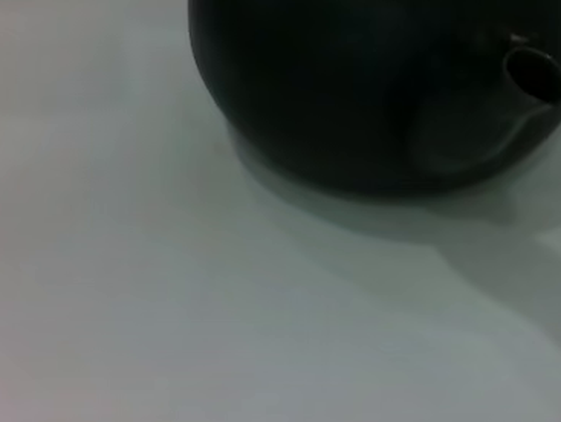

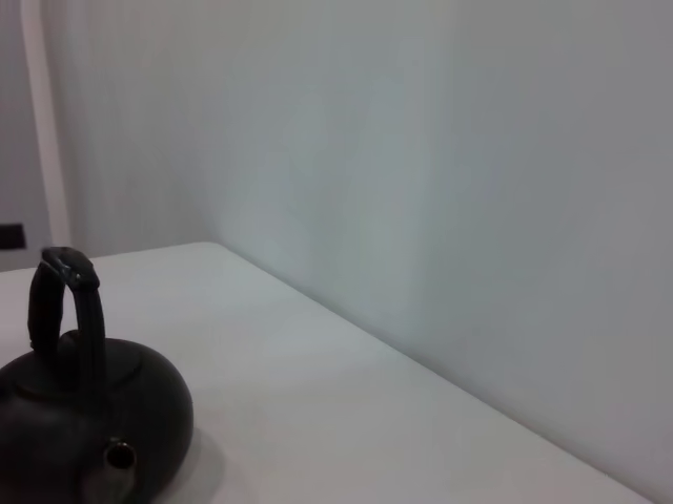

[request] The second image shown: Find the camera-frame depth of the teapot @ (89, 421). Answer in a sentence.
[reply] I'd estimate 35 centimetres.
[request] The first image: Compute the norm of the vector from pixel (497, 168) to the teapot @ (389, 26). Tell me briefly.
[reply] 7 centimetres
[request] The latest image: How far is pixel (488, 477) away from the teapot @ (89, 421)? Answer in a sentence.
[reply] It's about 26 centimetres.
